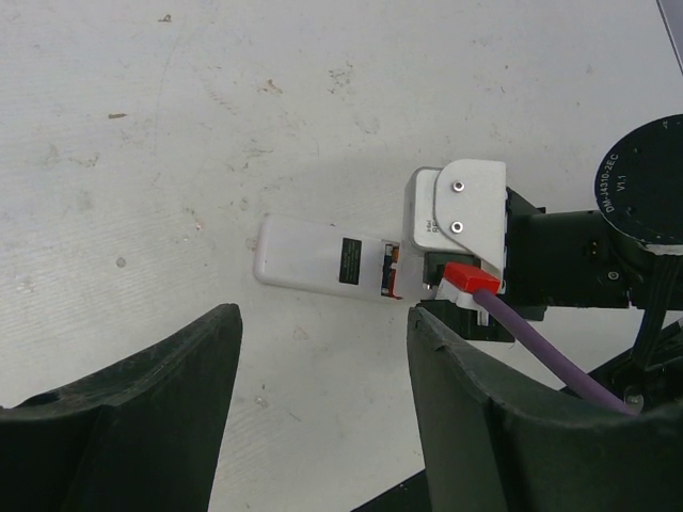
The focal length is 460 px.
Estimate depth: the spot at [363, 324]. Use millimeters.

391 millimetres

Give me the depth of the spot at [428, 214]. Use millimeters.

217 millimetres

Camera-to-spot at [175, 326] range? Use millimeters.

335 millimetres

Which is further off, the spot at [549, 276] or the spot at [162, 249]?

the spot at [162, 249]

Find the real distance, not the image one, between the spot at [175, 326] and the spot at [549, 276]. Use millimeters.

253 millimetres

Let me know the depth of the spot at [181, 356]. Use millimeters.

97 millimetres

